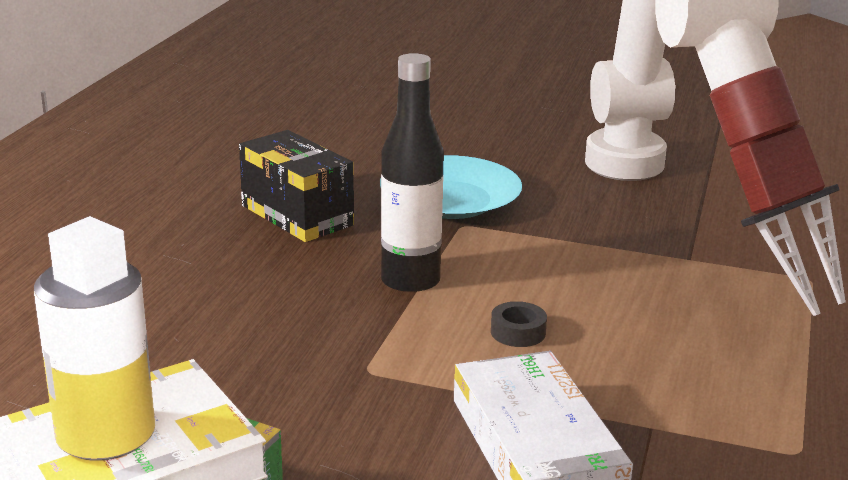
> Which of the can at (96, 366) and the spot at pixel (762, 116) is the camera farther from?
The spot at pixel (762, 116).
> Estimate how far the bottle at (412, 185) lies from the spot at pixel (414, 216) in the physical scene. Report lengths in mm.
Roughly 33 millimeters.
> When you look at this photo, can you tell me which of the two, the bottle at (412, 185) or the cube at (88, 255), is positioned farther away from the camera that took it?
The bottle.
